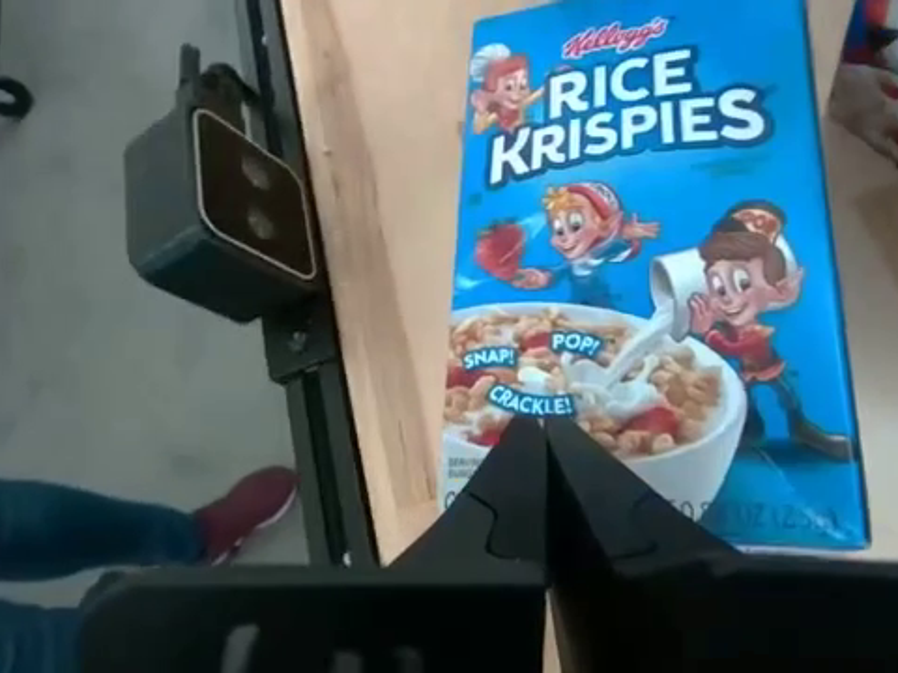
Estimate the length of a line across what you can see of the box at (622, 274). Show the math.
Real size ≈ 6.7 cm
Opposite edges: (455, 274), (835, 274)
Size in the image = 835 - 455 = 380 px
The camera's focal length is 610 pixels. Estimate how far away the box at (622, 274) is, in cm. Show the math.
Depth = focal length · real size / size in the image = 610 · 6.7 / 380 = 10.8 cm
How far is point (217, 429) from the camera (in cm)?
114.7
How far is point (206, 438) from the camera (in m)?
1.151
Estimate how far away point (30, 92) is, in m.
1.696
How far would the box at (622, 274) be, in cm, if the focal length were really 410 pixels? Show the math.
Depth = focal length · real size / size in the image = 410 · 6.7 / 380 = 7.2 cm
